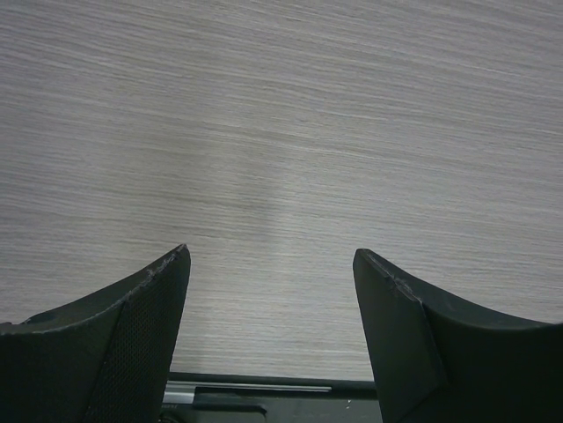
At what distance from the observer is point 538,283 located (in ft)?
1.229

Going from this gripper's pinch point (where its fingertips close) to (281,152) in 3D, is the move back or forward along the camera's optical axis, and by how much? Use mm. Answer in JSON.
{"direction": "forward", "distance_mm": 170}

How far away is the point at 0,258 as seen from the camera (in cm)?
28.7

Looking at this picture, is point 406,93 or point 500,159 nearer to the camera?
point 406,93

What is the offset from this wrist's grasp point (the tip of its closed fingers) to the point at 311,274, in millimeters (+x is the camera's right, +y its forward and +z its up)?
(32, 183, -40)

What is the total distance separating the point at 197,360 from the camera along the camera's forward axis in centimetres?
32.1

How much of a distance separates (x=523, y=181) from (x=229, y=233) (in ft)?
1.027

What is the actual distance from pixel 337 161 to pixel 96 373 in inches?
11.22

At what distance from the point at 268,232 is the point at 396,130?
6.24 inches

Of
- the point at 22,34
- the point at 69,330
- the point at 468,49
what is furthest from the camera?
the point at 468,49

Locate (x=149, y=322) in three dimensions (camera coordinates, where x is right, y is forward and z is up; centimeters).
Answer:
(-3.9, 10.1, -3.2)

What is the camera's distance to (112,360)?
79 mm

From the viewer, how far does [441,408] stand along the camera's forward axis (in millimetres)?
76

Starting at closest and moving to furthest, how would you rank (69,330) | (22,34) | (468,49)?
(69,330)
(22,34)
(468,49)

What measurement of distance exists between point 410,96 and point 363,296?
266 millimetres

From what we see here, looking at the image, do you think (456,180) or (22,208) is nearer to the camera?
(22,208)

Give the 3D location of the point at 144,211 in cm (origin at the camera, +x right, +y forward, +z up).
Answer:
(-12.1, 30.4, 0.1)

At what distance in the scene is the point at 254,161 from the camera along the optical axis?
0.316 m

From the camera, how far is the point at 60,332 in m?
0.061

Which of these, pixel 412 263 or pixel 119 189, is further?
pixel 412 263

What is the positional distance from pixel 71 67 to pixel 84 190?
103 millimetres

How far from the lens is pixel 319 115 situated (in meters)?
0.323

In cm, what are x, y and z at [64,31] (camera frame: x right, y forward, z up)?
(-18.1, 28.4, 15.1)

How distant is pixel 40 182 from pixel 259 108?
0.198 meters

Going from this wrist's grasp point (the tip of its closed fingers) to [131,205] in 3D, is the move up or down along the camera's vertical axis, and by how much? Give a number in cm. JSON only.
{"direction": "up", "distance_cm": 2.5}

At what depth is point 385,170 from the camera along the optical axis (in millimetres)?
337

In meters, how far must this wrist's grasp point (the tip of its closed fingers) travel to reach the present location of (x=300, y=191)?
0.181
